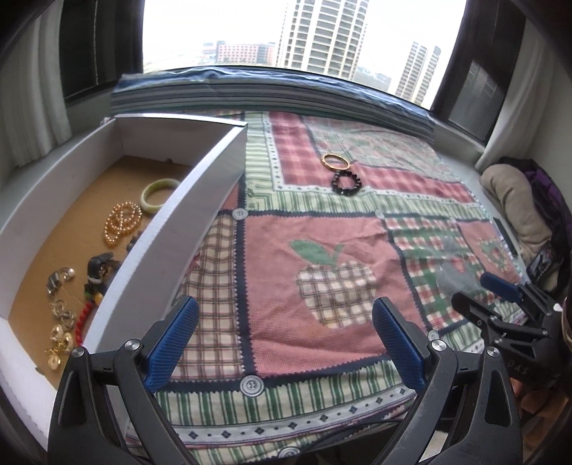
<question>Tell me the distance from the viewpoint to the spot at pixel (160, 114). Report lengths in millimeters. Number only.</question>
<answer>321</answer>
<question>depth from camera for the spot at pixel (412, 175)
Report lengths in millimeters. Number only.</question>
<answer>501</answer>
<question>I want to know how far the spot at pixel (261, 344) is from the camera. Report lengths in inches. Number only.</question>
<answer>8.5</answer>
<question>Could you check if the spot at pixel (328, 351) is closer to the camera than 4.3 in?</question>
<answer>no</answer>
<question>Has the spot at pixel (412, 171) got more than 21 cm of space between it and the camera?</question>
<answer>yes</answer>
